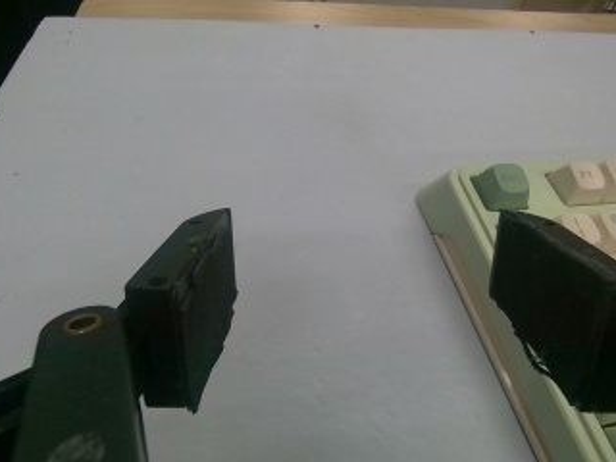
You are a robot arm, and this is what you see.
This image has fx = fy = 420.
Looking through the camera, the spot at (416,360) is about 15.5 cm away.
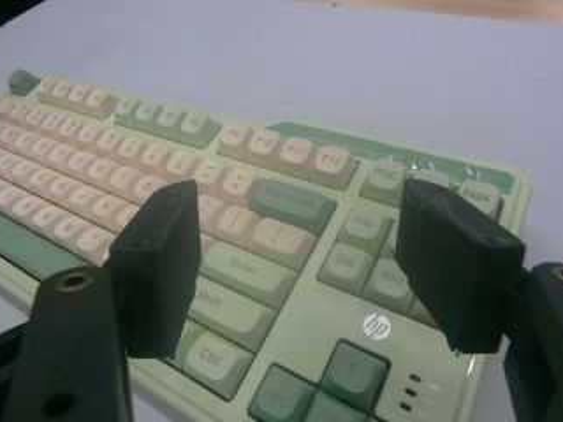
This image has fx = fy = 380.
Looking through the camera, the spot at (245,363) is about 14.1 cm away.
